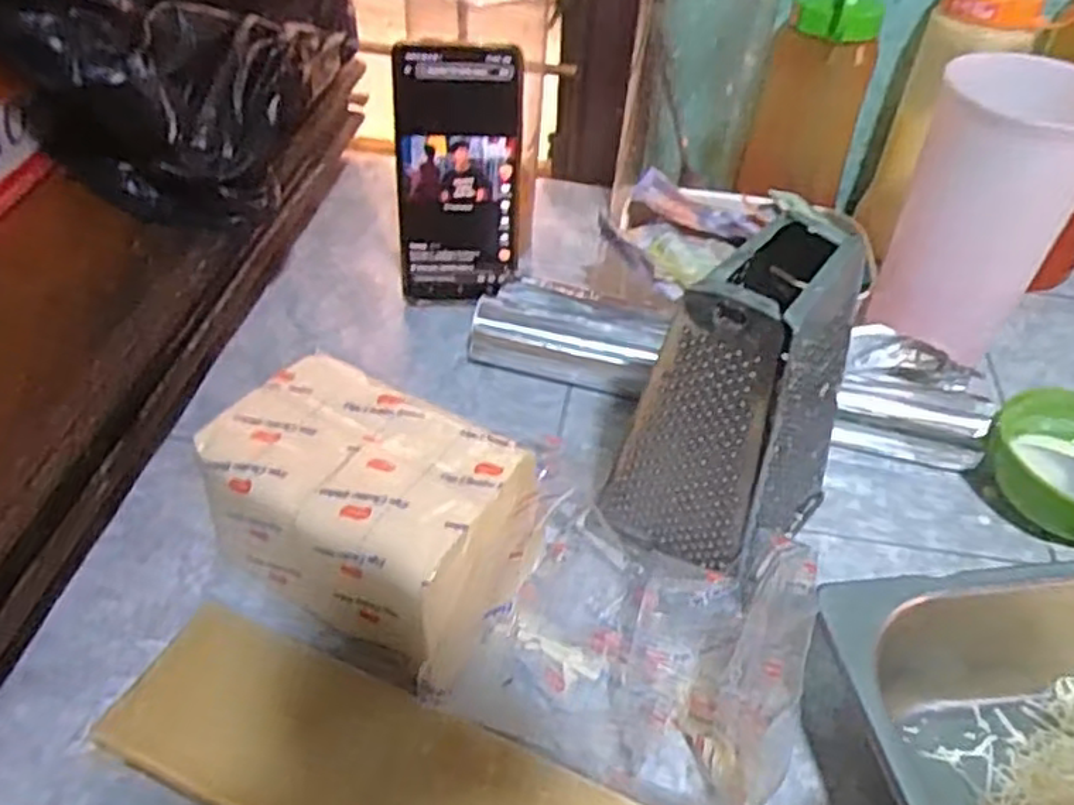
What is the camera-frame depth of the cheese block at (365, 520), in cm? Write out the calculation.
Edges: (225, 409), (513, 593)
Actual span parallel to the image plane ≈ 15.8 cm
Span in pixels = sqrt((513 - 225)^2 + (593 - 409)^2) = 342 px
Focal length ≈ 830 px
Distance = focal length * actual span / span in pixels = 830 * 15.8 / 342 = 38.3 cm
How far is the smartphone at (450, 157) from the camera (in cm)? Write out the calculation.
Edges: (457, 43), (457, 299)
Actual span parallel to the image plane ≈ 16.2 cm
Span in pixels = 299 - 43 = 256 px
Distance = focal length * actual span / span in pixels = 830 * 16.2 / 256 = 52.5 cm
